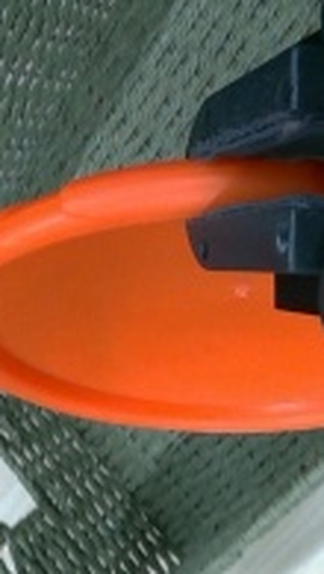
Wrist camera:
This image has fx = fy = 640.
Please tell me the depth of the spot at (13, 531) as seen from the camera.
Maybe 14.5 inches.
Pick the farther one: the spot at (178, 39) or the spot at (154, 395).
The spot at (178, 39), it's more distant.
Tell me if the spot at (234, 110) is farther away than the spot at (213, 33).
No
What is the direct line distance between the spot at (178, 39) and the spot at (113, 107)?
About 2.3 inches apart.
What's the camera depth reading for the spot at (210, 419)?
Approximately 9.7 inches.
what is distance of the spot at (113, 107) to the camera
It's roughly 15.4 inches from the lens.
